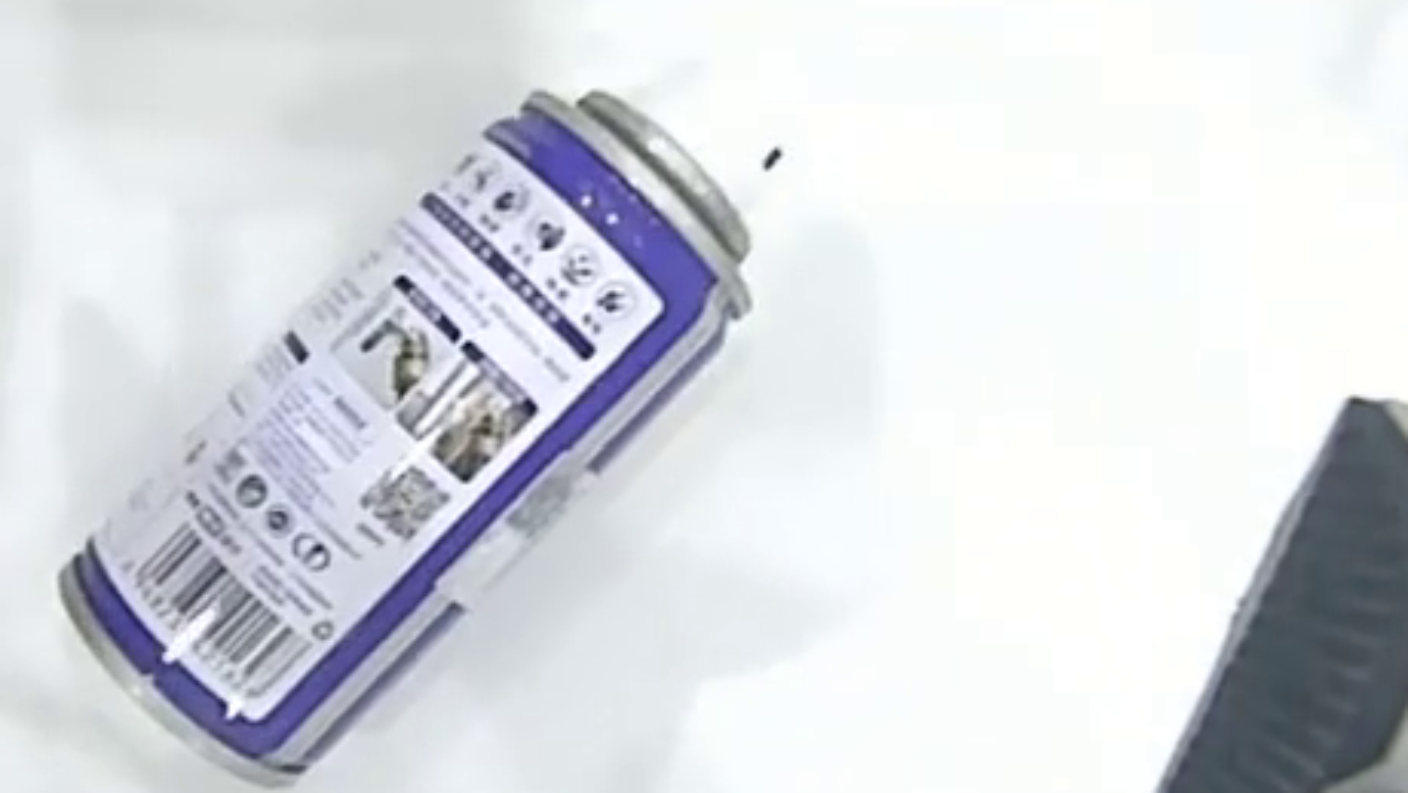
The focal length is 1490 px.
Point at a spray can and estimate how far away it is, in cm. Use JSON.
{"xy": [414, 433], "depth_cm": 18.6}
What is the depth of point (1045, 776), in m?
0.24
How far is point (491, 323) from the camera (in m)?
0.19
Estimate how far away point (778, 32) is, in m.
0.23
